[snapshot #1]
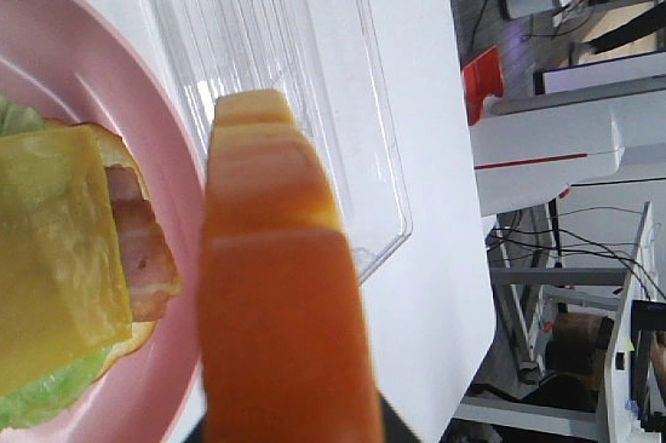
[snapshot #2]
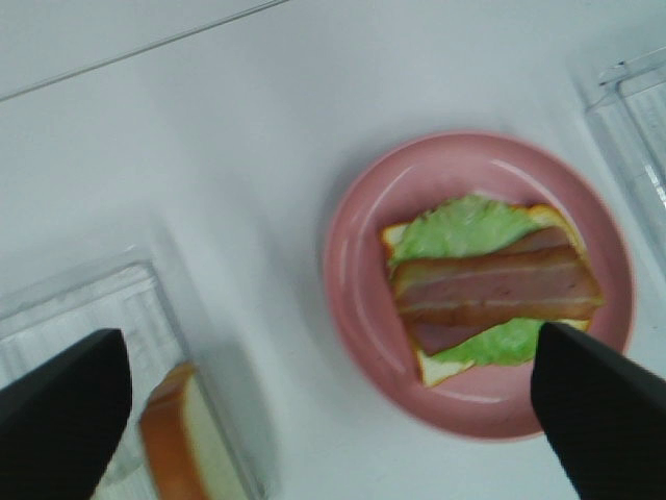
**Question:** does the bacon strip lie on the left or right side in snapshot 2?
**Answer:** right

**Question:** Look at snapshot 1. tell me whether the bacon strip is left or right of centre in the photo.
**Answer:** left

